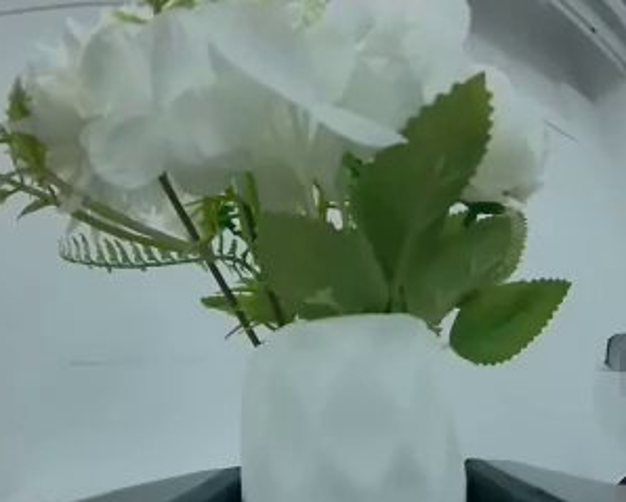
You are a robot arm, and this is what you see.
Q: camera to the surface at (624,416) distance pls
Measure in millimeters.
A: The camera is 1187mm from the surface at (624,416).
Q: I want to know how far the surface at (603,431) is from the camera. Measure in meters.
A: It's about 1.107m away.
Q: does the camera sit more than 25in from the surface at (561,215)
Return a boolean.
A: true
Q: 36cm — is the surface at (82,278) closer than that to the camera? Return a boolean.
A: false
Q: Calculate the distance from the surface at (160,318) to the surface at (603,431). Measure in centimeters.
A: It's about 213.9cm.
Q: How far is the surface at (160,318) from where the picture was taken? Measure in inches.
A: Estimated at 30.7in.
